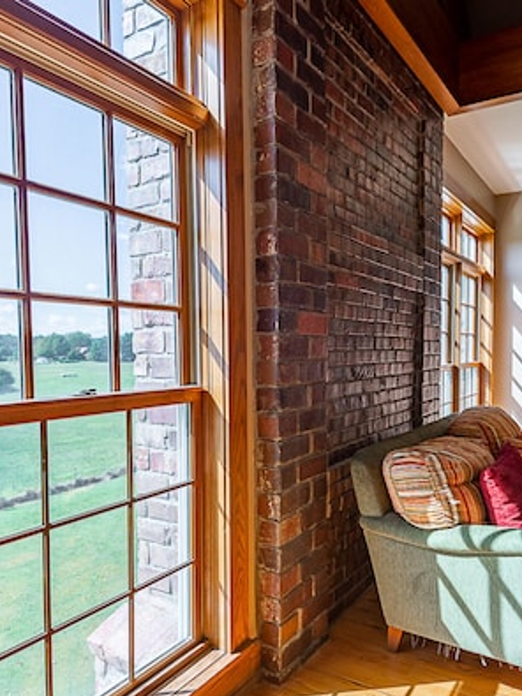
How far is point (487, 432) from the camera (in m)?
2.765
